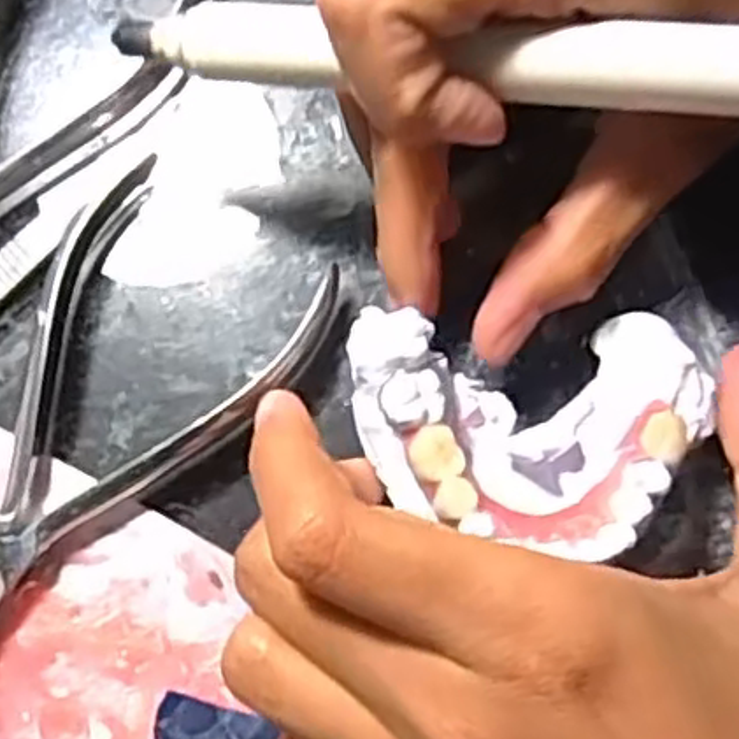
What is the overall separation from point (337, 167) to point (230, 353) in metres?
0.051

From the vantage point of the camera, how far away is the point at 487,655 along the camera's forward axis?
0.523 feet

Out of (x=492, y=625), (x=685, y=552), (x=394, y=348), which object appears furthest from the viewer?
(x=685, y=552)

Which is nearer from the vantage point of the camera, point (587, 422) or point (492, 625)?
point (492, 625)

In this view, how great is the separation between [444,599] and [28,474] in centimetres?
10.9

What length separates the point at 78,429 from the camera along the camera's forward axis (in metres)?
0.236

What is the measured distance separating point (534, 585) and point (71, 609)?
0.362 ft

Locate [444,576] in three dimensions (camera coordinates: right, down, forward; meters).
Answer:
(0.012, 0.032, 0.162)

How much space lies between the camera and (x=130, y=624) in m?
0.224

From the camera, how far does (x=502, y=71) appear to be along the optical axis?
0.608 ft

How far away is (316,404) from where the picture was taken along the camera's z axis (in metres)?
0.233

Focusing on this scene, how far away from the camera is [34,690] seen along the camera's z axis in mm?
221

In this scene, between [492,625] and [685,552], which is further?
[685,552]

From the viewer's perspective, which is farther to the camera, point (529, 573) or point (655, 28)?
point (655, 28)

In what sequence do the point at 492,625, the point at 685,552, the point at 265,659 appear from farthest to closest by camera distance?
the point at 685,552 > the point at 265,659 > the point at 492,625

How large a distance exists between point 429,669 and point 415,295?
0.271ft

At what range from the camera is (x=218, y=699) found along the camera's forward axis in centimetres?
21.8

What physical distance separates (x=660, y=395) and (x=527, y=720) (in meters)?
0.082

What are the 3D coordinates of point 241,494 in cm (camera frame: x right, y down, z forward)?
(-2.8, 2.8, 23.4)

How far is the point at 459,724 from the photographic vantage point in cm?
16.0

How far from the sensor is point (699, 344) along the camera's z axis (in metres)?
0.235

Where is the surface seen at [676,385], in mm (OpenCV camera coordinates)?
(63, 3, 213)
